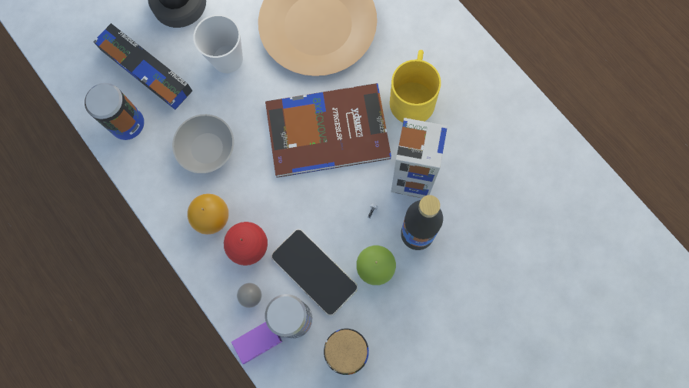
Q: Give an estimate of the distance between the cup at pixel (219, 42) and the can at pixel (114, 111).
[A] 13.3 centimetres [B] 25.4 centimetres [C] 48.4 centimetres [D] 92.2 centimetres
A: [B]
Q: Is the cup at pixel (219, 42) nearer the camera than the bottle at pixel (422, 222), or is it the reverse?
[A] the cup [B] the bottle
A: [B]
Q: Is the point at (191, 152) more remote from the camera than the point at (292, 316)?
[A] Yes [B] No
A: [A]
